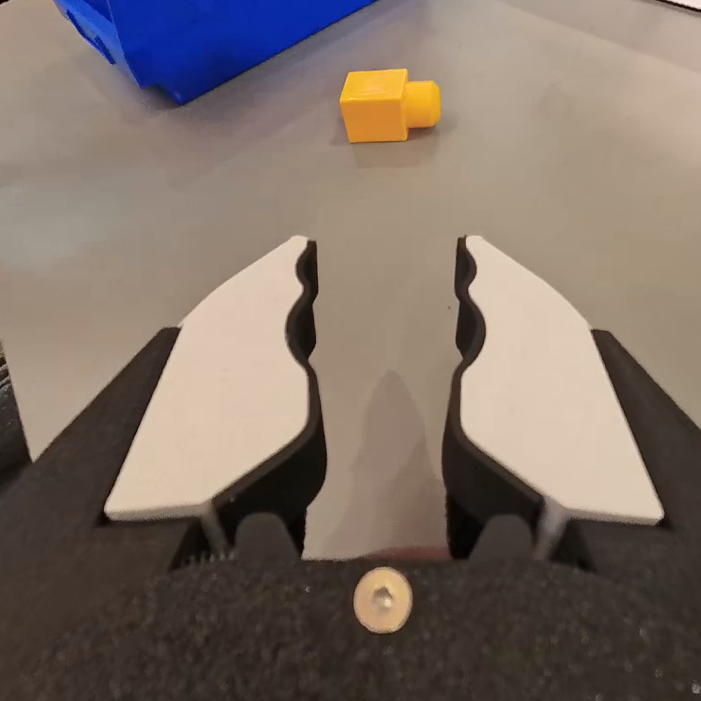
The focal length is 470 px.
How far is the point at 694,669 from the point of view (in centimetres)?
4.7

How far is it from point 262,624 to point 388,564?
0.014 metres

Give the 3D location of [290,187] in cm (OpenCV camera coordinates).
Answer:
(-3.5, -10.4, 27.9)

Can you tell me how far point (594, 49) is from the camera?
282 millimetres

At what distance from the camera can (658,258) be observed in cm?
20.3

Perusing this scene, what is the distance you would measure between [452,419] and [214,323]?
5.0 cm

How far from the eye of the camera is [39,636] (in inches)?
2.31

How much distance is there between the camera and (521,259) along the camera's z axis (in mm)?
219

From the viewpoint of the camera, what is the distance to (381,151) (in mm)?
277

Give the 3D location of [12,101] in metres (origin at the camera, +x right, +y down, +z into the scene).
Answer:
(-0.292, -0.224, 0.405)

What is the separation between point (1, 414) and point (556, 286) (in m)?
0.347

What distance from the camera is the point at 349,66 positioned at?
33.2cm

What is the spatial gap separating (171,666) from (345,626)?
17 millimetres

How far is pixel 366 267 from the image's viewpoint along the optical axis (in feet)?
0.780

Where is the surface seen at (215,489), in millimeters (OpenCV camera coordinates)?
(-17, 17, 69)

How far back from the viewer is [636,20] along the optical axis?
0.288m

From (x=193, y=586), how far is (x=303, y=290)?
6.0 cm

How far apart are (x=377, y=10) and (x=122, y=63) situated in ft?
0.701
